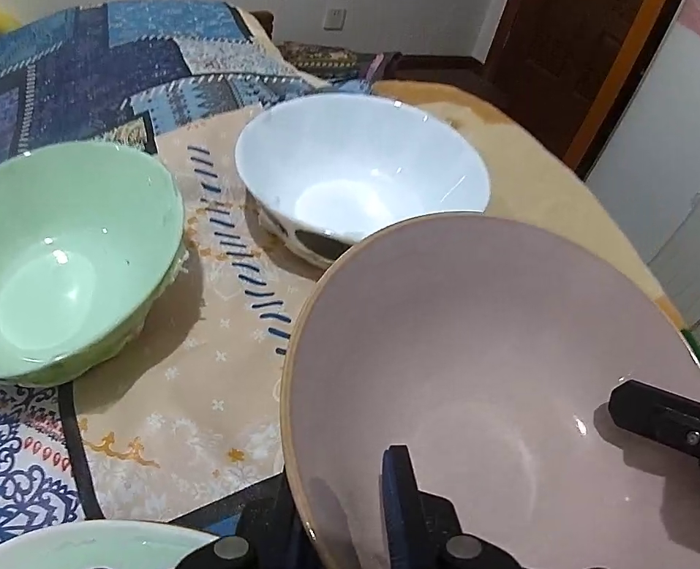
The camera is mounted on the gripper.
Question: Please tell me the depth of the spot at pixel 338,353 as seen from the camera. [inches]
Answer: 4.8 in.

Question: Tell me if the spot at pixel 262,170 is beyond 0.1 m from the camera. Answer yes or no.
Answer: yes

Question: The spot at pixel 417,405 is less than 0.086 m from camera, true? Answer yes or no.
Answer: no

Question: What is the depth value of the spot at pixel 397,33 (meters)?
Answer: Maybe 1.750 m.

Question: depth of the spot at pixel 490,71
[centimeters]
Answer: About 198.0 cm from the camera.

